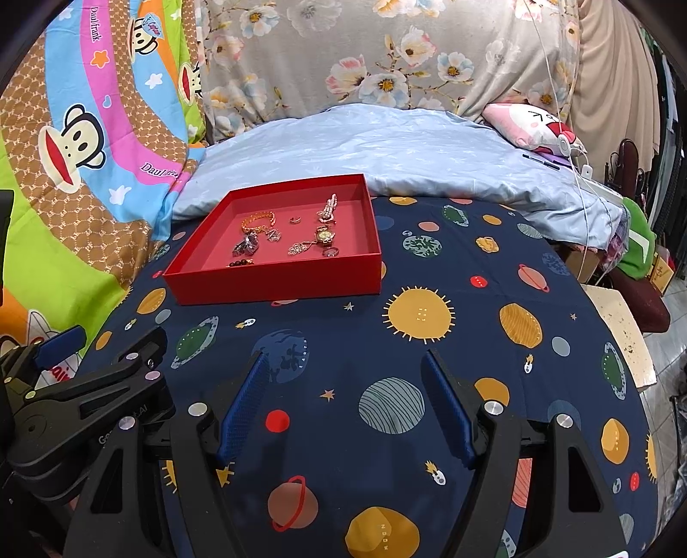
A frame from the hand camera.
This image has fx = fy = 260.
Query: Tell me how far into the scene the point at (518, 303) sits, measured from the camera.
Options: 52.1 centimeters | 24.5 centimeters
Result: 24.5 centimeters
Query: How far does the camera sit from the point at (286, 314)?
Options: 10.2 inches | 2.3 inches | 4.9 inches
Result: 10.2 inches
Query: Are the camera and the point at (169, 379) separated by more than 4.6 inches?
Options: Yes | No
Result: Yes
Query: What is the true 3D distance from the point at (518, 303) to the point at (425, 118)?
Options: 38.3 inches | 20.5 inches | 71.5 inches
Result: 38.3 inches
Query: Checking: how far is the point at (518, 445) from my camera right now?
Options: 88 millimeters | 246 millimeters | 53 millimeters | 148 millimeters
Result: 53 millimeters
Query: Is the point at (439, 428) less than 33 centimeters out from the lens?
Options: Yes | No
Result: Yes
